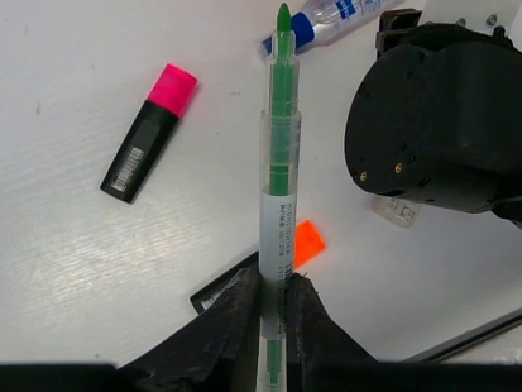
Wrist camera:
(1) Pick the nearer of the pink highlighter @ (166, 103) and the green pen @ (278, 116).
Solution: I'd say the green pen.
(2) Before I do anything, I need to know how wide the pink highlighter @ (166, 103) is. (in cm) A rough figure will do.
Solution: Looks like 3 cm.
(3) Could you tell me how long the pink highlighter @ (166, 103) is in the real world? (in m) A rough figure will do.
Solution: I'd put the pink highlighter @ (166, 103) at 0.10 m.
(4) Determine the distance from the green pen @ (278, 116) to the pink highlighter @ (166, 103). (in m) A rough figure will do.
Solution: Around 0.26 m.
